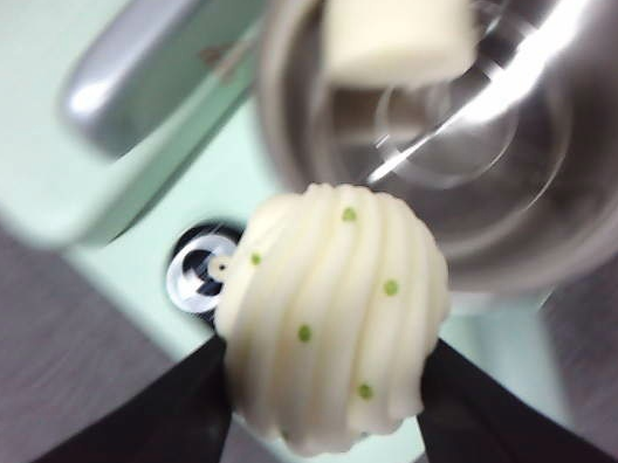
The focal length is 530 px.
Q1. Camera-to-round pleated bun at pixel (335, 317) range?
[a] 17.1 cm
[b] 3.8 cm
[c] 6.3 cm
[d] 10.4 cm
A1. [d]

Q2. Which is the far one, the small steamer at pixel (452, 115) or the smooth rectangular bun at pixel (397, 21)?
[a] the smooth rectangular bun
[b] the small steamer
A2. [b]

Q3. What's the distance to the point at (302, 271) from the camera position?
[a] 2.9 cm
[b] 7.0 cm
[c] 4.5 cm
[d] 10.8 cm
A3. [d]

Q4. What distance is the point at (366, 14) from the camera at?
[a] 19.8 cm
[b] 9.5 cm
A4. [a]

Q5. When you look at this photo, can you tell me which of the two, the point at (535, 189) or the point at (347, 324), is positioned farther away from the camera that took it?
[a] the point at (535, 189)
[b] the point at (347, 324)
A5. [a]

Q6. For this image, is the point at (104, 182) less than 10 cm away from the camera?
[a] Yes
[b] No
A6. [b]

